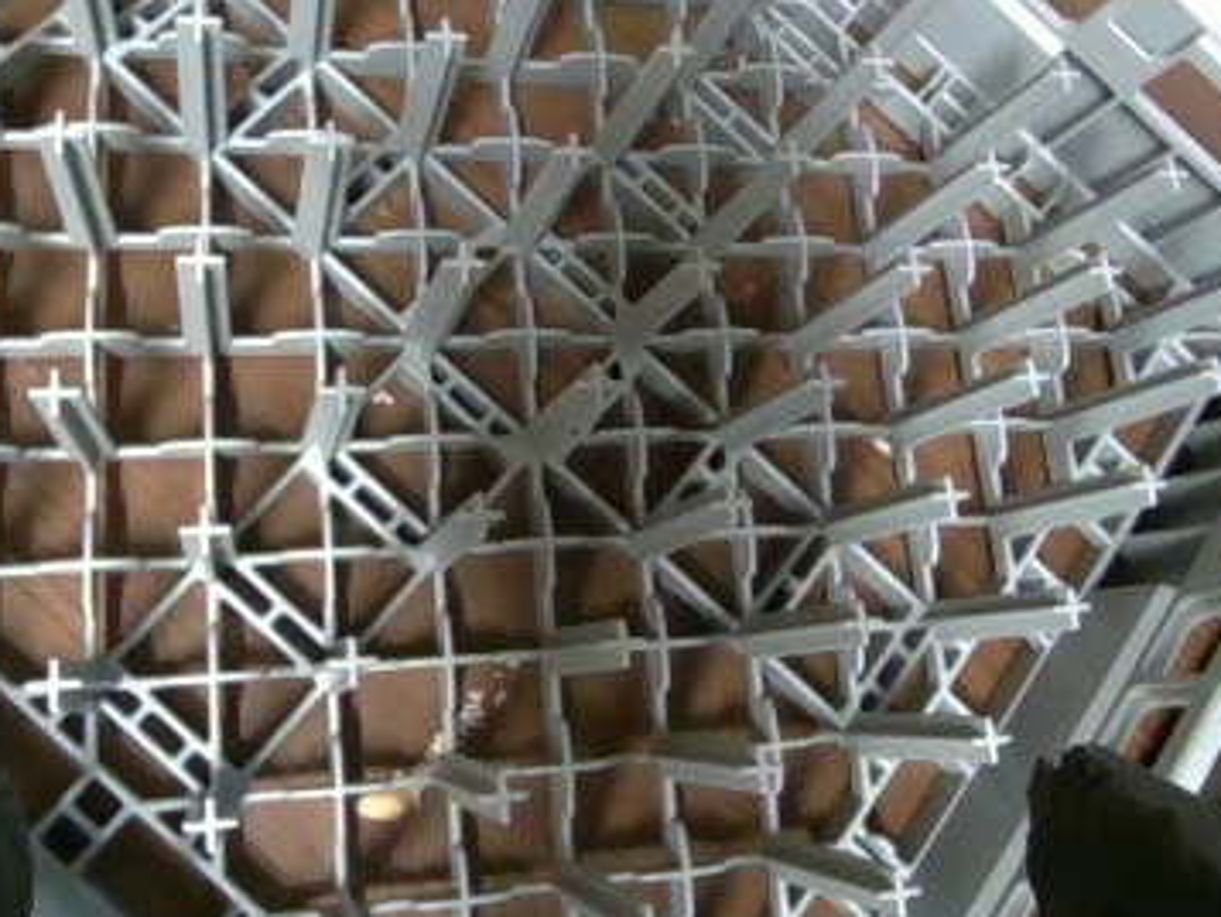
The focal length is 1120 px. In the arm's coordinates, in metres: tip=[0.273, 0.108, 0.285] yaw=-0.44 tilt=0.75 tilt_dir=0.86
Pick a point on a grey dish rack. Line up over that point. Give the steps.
Grey dish rack: pixel (507, 425)
Where the gripper would land: (292, 741)
Gap right in the image ≈ 0.071 m
Gap up in the image ≈ 0.112 m
Image right, in the arm's axes = (cos(yaw), sin(yaw)) = (cos(-0.44), sin(-0.44)) = (0.905, -0.426)
Image up, in the arm's axes = (-sin(yaw), cos(yaw)) = (0.426, 0.905)
Move = gap right × image right + gap up × image up = 0.071 × (0.905, -0.426) + 0.112 × (0.426, 0.905) = (0.112, 0.071) m
Goal = tip + move = (0.273, 0.108) + (0.112, 0.071) = (0.385, 0.179) m
Length of the move = √(0.112² + 0.071²) = 0.133 m
Lined up before moving (within 0.02 m)? 0.133 ≥ 0.02, so no
